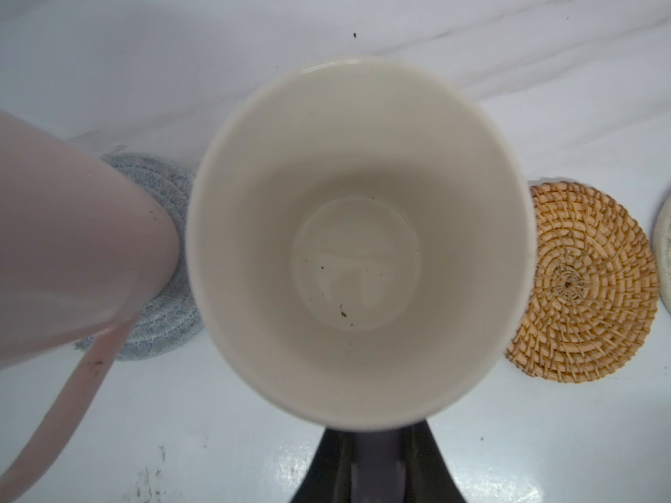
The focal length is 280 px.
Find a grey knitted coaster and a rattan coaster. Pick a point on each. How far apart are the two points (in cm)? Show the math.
Grey knitted coaster: at (169, 323), depth ≈ 15.3 cm
Rattan coaster: at (589, 317), depth ≈ 16.1 cm
Difference in the image plane ≈ 23.3 cm
Depth difference = 16.1 - 15.3 = 0.8 cm
Total distance = sqrt(difference in the image plane^2 + depth difference^2) = sqrt(23.3^2 + 0.8^2) = 23.3 cm
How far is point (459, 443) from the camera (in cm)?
15.7
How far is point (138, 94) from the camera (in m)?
0.165
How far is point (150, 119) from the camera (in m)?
0.164
